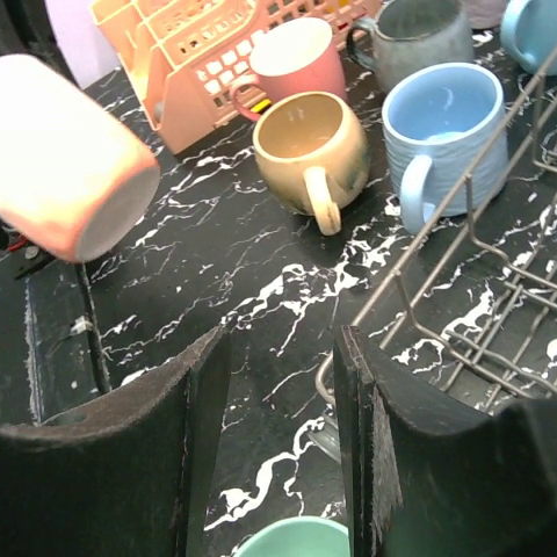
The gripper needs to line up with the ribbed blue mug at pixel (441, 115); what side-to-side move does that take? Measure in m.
Right: 0.130 metres.
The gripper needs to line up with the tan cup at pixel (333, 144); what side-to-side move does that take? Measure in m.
Right: 0.033 metres.
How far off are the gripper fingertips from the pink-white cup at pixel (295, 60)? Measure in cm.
About 34.6 centimetres.
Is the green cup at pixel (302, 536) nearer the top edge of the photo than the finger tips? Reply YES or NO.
NO.
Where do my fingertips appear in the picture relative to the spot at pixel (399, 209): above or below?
Below.
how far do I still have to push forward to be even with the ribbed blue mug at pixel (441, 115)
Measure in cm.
About 28.2 centimetres.
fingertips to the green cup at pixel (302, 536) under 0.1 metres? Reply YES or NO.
NO.
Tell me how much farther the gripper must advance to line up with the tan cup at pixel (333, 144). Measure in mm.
About 238 millimetres.
